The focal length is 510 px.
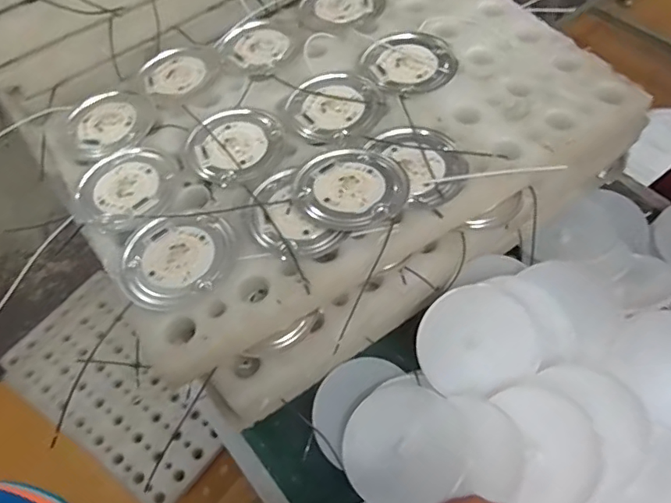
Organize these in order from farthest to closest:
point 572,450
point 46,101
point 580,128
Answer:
point 46,101 > point 580,128 > point 572,450

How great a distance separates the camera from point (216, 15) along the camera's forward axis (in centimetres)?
66.1

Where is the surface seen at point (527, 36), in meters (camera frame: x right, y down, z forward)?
(0.221, -0.246, 0.616)

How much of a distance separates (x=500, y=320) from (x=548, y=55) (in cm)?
31.0

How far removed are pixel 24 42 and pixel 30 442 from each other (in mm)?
955

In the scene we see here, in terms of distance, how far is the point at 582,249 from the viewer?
0.603m

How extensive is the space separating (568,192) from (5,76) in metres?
0.627

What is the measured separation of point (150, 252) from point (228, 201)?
3.37 inches

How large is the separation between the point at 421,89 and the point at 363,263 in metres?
0.219

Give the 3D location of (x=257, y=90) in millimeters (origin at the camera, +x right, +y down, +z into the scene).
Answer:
(-87, -175, 577)

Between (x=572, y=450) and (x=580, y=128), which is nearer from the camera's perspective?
(x=572, y=450)

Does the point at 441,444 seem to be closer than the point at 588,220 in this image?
Yes

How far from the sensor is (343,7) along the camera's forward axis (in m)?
0.653

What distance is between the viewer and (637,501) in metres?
0.414

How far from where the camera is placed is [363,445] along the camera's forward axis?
47.0 cm

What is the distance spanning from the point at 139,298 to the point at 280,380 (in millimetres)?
141

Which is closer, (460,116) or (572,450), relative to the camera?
(572,450)

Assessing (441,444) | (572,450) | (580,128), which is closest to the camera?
(572,450)

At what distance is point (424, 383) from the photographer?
488mm

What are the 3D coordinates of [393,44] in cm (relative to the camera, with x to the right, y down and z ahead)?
(6.5, -23.2, 60.1)

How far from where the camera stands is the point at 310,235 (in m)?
0.455

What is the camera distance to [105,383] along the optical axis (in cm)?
124.9

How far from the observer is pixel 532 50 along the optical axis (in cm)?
60.2
